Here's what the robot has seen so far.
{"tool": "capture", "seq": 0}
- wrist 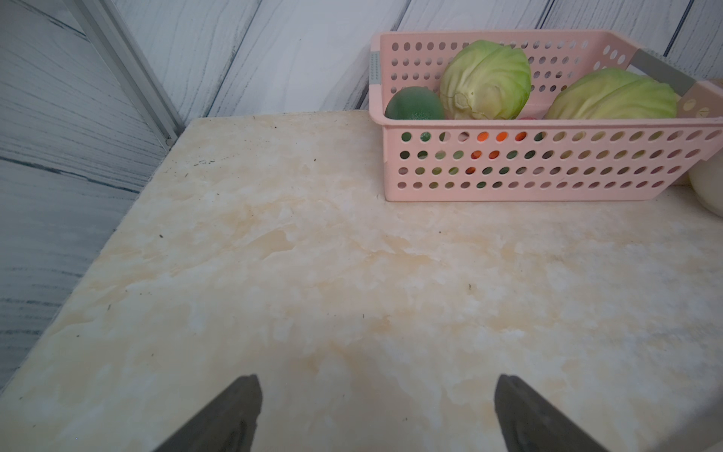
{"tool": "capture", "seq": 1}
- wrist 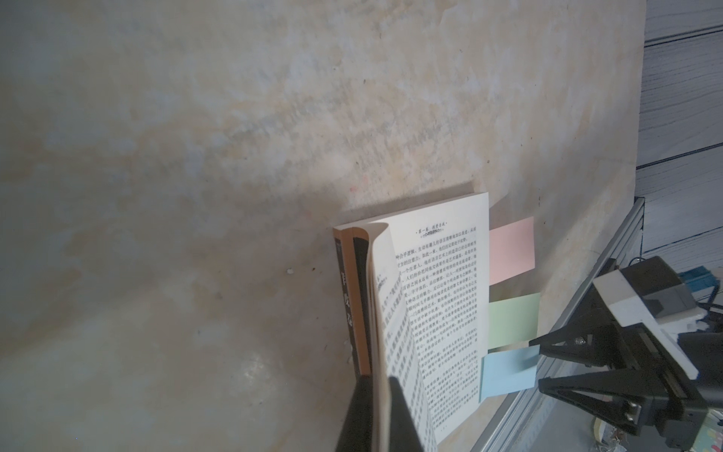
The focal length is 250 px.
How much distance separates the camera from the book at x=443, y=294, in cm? 19.8
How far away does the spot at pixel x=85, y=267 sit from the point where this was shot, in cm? 9.9
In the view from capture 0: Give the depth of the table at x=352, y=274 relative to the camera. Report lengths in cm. 20.6
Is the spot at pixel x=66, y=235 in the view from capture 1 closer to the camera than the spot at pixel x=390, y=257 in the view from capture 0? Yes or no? Yes
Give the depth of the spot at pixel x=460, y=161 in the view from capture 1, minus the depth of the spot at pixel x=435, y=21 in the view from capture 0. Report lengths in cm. -9.4
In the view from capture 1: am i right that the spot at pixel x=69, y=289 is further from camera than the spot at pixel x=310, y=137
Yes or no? No
